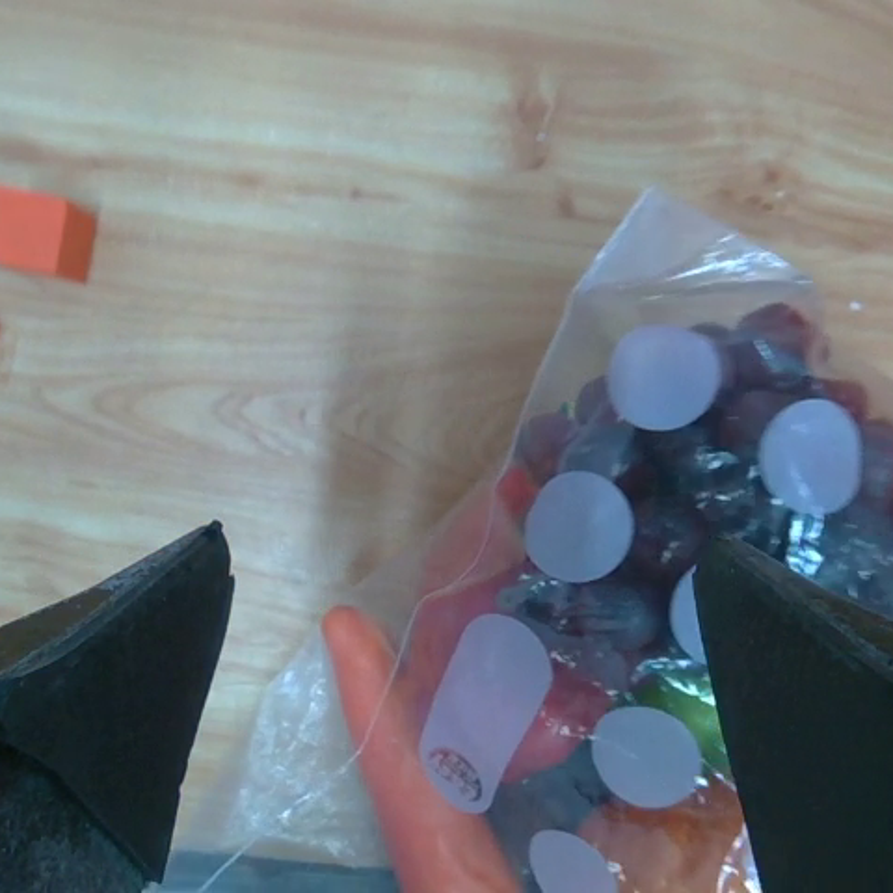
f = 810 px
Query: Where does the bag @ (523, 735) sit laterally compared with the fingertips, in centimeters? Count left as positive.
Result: -1.5
